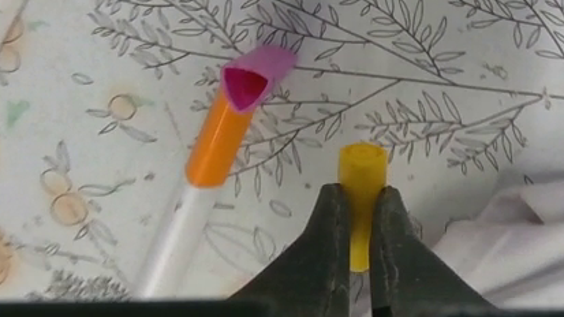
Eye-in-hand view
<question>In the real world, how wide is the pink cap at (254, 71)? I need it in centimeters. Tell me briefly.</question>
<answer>1.1 centimetres or so.</answer>
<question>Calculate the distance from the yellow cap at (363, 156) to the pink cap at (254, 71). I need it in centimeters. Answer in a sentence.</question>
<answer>It's about 3.4 centimetres.</answer>
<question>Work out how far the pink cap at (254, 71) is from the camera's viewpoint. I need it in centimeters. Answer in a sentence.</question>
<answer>That's 14.4 centimetres.</answer>
